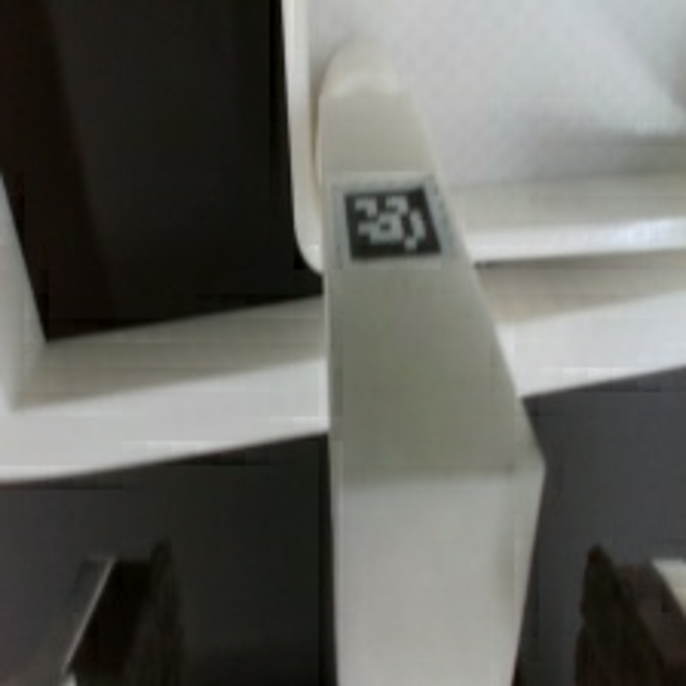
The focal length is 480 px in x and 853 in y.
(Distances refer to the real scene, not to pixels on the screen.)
The direct distance between the spot at pixel column 659, row 396 and the spot at pixel column 381, row 647 works out to 0.224 m.
The spot at pixel column 381, row 647 has a depth from the camera of 0.079 m.
The difference in camera distance, the spot at pixel column 81, row 151 minus the spot at pixel column 506, row 522, is 0.126 m.
The range from the camera to the spot at pixel column 580, row 62 is 0.193 m.
In the real scene, the spot at pixel column 506, row 522 and the spot at pixel column 81, row 151 are separated by 0.192 m, point to point.
The spot at pixel column 659, row 396 is more remote from the camera than the spot at pixel column 350, row 44 by 0.058 m.
